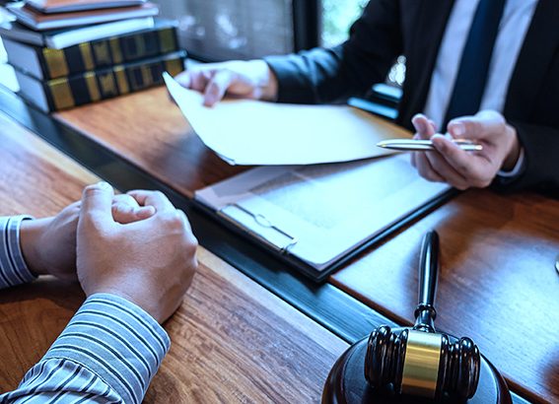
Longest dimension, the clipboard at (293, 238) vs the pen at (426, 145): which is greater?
the clipboard

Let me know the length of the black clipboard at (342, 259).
32.5 cm

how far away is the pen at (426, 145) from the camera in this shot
102.9 cm

